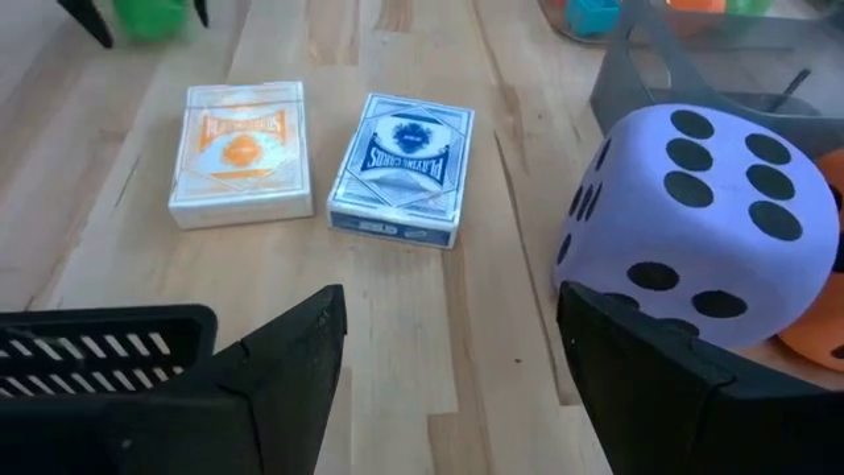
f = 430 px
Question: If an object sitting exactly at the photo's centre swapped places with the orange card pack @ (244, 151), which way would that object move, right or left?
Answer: left

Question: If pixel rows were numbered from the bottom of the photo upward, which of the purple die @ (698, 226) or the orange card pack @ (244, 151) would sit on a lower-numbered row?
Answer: the purple die

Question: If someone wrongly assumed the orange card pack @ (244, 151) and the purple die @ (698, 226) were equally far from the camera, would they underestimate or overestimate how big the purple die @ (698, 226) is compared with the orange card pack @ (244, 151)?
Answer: overestimate

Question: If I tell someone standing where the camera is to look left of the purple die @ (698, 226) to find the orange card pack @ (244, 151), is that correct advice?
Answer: yes

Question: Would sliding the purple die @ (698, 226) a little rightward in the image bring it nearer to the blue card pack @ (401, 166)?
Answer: no

